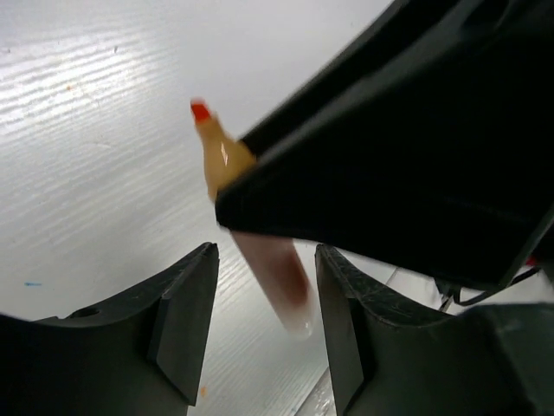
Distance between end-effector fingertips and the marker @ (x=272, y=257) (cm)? approx. 2.5 centimeters
